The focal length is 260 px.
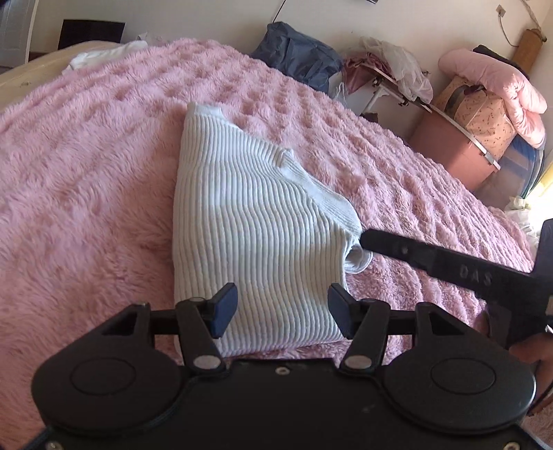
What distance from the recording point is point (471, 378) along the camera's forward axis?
1.70 inches

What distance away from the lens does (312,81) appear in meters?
1.404

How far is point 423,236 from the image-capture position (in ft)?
1.423

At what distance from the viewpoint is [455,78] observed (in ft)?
4.172

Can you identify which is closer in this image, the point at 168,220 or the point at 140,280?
the point at 140,280

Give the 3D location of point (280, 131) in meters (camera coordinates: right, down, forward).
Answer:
(-0.007, -0.171, 0.454)

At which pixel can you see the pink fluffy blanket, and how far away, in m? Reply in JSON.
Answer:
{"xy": [86, 180], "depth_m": 0.197}

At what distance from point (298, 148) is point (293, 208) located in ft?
0.758

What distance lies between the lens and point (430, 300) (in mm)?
323

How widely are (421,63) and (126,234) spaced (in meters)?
2.031

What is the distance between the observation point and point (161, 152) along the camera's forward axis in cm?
28.0

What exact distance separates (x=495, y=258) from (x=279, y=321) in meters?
0.774

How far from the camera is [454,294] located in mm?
358

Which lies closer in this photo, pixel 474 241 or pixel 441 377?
pixel 441 377

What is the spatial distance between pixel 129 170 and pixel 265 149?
182 millimetres

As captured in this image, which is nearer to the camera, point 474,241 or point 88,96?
point 88,96

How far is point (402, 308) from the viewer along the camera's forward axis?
0.946 ft

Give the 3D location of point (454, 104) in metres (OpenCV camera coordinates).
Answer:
(1.090, -0.771, 1.253)
